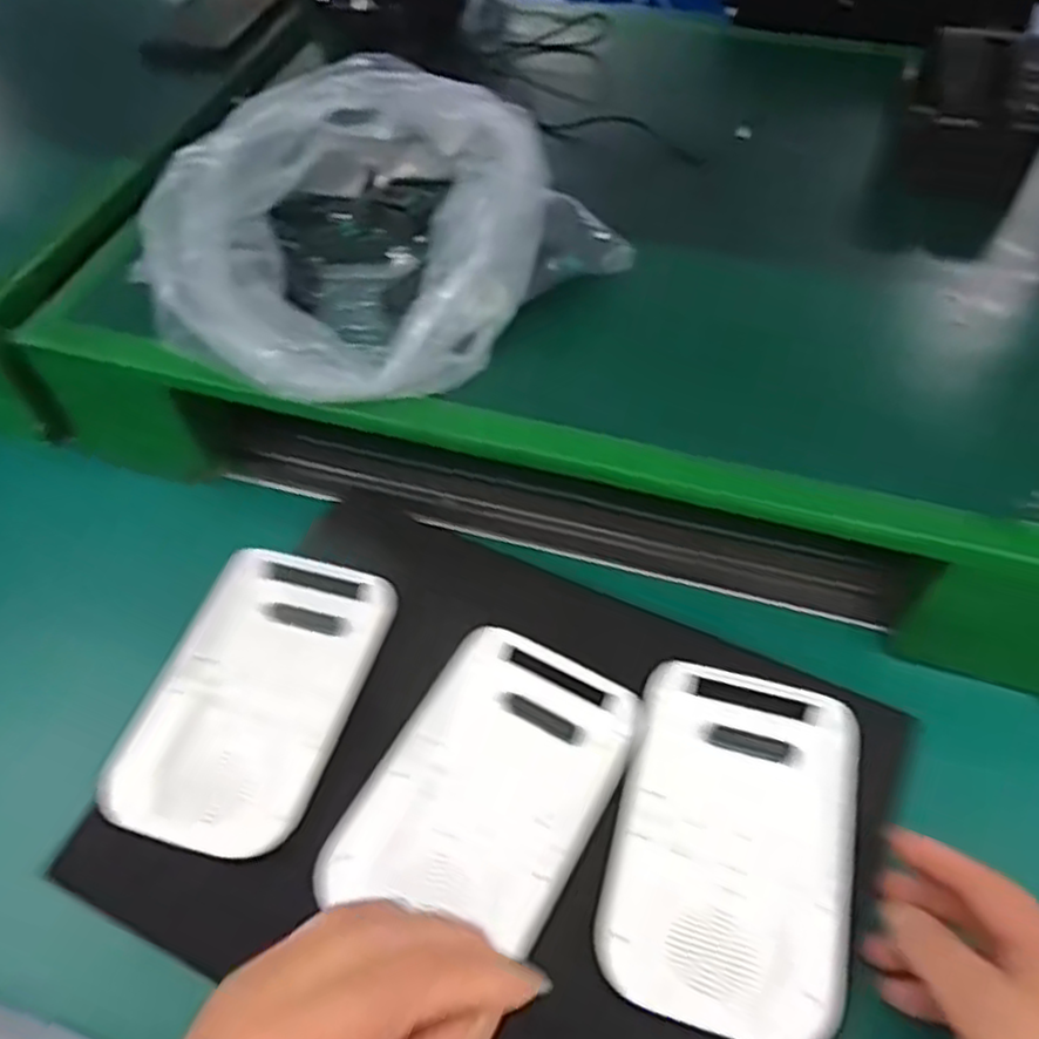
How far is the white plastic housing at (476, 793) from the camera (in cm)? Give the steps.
Edge pixels: (556, 654), (420, 910)
Actual size: about 13.9 cm
Apparent size = sqrt((556 - 420)^2 + (910 - 654)^2) = 290 px
Focal length: about 830 px
Depth = focal length * actual size / apparent size = 830 * 13.9 / 290 = 39.8 cm
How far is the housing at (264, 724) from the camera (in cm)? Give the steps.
Edge pixels: (311, 559), (176, 846)
Actual size: about 16.3 cm
Apparent size = sqrt((311 - 176)^2 + (846 - 559)^2) = 317 px
Depth = focal length * actual size / apparent size = 830 * 16.3 / 317 = 42.7 cm
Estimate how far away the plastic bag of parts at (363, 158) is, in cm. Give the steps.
Edge pixels: (182, 351), (527, 110)
Actual size: about 22.5 cm
Apparent size = sqrt((527 - 182)^2 + (351 - 110)^2) = 421 px
Depth = focal length * actual size / apparent size = 830 * 22.5 / 421 = 44.4 cm
